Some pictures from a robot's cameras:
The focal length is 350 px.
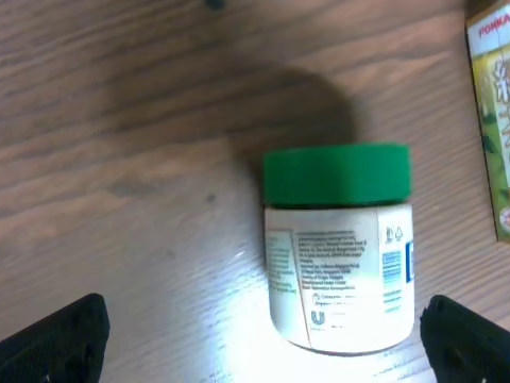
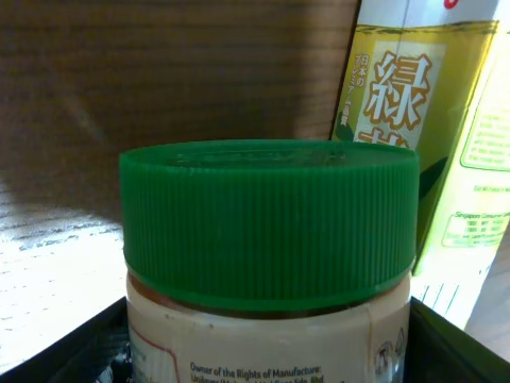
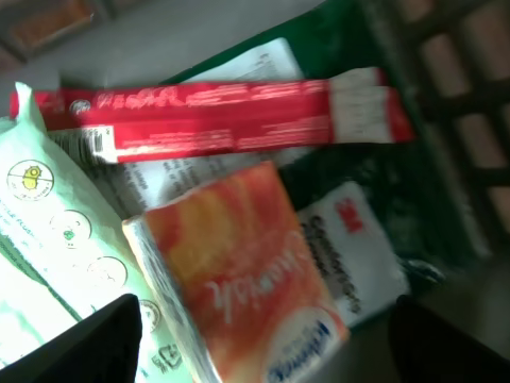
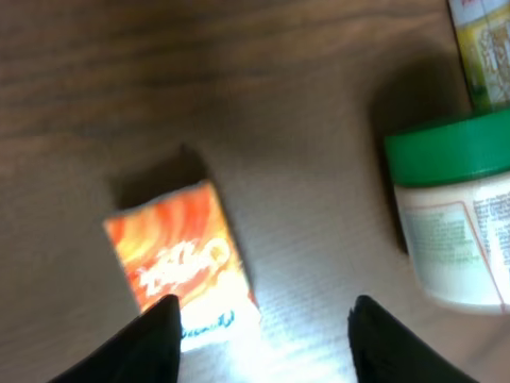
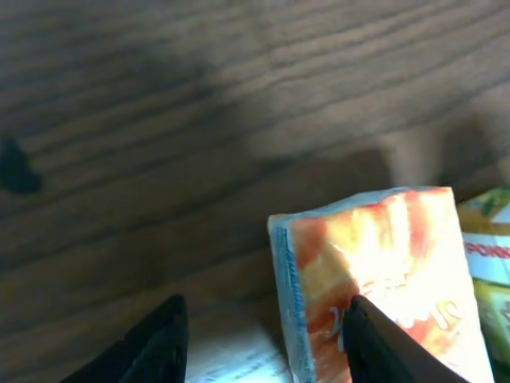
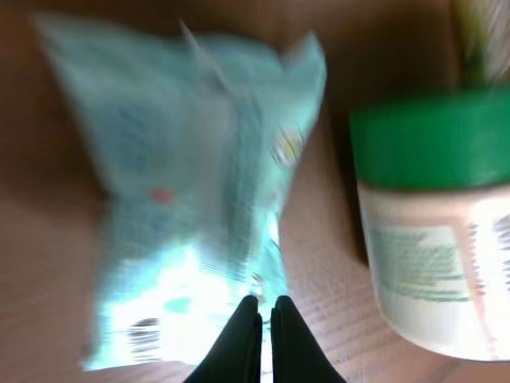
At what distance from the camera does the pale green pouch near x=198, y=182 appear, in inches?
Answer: 5.3 inches
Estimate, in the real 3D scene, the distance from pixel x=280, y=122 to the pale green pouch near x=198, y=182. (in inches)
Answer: 1.5 inches
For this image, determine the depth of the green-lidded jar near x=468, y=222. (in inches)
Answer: 3.7 inches
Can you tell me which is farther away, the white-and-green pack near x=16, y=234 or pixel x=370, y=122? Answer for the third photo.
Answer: pixel x=370, y=122
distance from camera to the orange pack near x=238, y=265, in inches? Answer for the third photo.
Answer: 4.1 inches
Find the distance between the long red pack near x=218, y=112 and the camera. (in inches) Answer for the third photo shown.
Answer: 5.1 inches
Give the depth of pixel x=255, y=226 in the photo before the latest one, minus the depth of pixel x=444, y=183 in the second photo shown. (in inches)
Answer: 1.0 inches
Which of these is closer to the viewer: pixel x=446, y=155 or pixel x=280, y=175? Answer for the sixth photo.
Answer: pixel x=446, y=155
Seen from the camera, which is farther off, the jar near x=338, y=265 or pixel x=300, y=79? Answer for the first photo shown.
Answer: pixel x=300, y=79
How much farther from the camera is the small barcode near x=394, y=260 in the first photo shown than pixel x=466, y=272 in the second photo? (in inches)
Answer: 1.4 inches
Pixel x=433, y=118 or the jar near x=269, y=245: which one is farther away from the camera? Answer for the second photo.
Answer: pixel x=433, y=118
